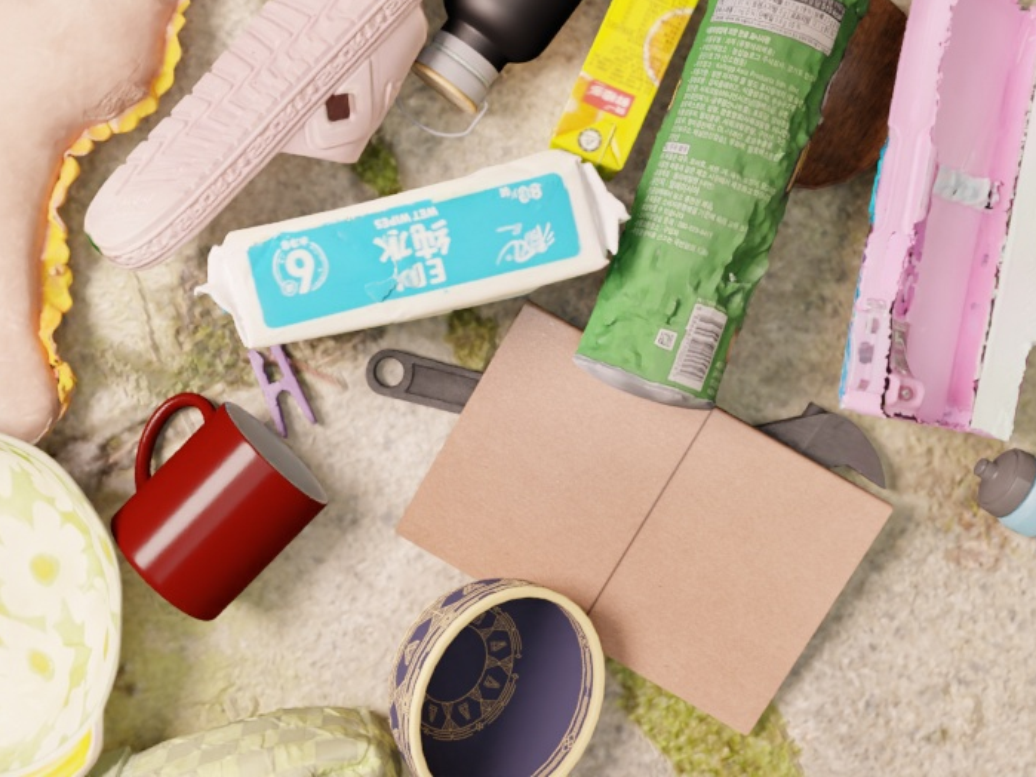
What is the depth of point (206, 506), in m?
0.655
